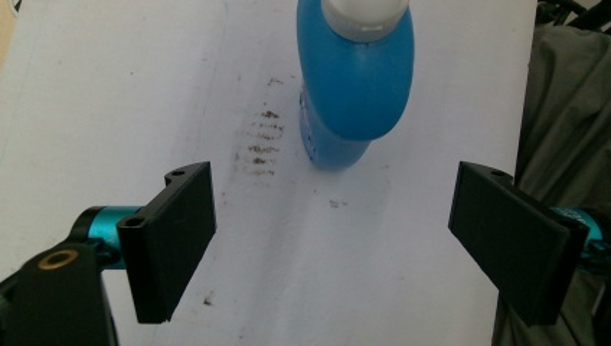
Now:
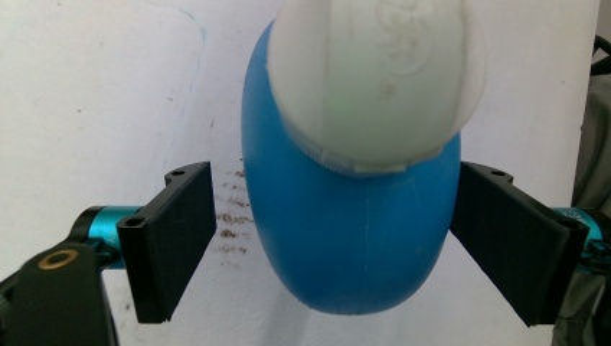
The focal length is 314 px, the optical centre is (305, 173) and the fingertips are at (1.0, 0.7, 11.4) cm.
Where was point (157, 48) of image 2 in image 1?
[190, 19]
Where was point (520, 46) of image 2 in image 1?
[480, 3]
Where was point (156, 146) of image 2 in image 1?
[196, 97]
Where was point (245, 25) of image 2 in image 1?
out of view
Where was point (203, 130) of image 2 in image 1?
[233, 83]
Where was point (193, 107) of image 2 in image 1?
[223, 65]
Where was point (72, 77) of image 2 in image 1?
[123, 46]
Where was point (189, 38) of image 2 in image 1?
[215, 10]
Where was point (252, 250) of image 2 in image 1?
[278, 171]
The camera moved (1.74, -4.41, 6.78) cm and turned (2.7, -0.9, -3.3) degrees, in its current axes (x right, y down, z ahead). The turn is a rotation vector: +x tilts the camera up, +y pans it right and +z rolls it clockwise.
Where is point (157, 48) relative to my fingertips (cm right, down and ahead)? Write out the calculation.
Match in image 1: (190, 19)
Lens distortion: small
With the camera's turn undone = (190, 19) rotated by (-2.7, 0.9, 3.3) degrees = (206, 32)
Shift in x = 206 − 157 = 49 px
Pixels from centre = 206 − 305 = -99 px
Depth = (focal length × move right − pixels from centre × move ahead) / shift = (314 × 1.74 − (-99) × 6.78) / 49 = (546.36 − (-671.22)) / 49 = 1217.58 / 49 = 24.8 cm
Right of the camera ≈ -11.9 cm
Down from the camera ≈ -10.0 cm
Offset = (right, down, depth) − fingertips = (-11.9, -10.0, 24.8) − (1.0, 0.7, 11.4) = (-12.9, -10.7, 13.4) cm
Would the fingertips close on that exact spot? no
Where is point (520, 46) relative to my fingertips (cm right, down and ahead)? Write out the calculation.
Match in image 1: (480, 3)
Lens distortion: small
With the camera's turn undone = (480, 3) rotated by (-2.7, 0.9, 3.3) degrees = (491, 30)
Shift in x = 491 − 520 = -29 px
Pixels from centre = 491 − 305 = 186 px
Depth = (focal length × move right − pixels from centre × move ahead) / shift = (314 × 1.74 − 186 × 6.78) / (-29) = (546.36 − 1261.08) / (-29) = -714.72 / (-29) = 24.6 cm
Right of the camera ≈ 17.1 cm
Down from the camera ≈ -10.0 cm
Offset = (right, down, depth) − fingertips = (17.1, -10.0, 24.6) − (1.0, 0.7, 11.4) = (16.1, -10.7, 13.2) cm
Would the fingertips close on that exact spot? no
